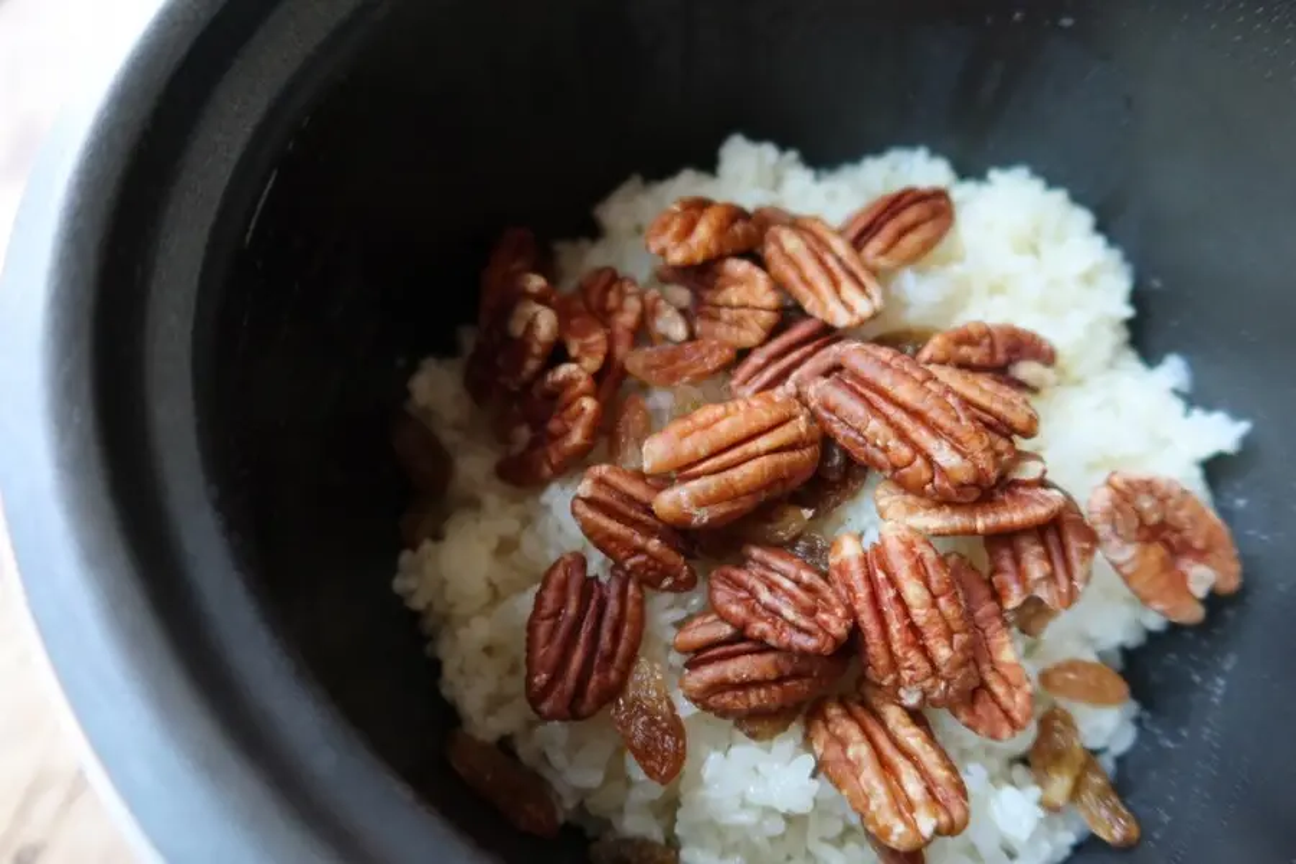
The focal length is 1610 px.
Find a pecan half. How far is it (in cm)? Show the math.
Pixel: (905, 424)
Endpoints: (827, 373), (994, 483)
Span in pixels = √((994 - 827)² + (483 - 373)²) = 200 px
Actual span ≈ 2.9 cm
Depth = focal length × actual span / span in pixels = 1610 × 2.9 / 200 = 23.3 cm
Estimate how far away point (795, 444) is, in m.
0.235
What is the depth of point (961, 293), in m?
0.264
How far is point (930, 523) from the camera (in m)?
0.232
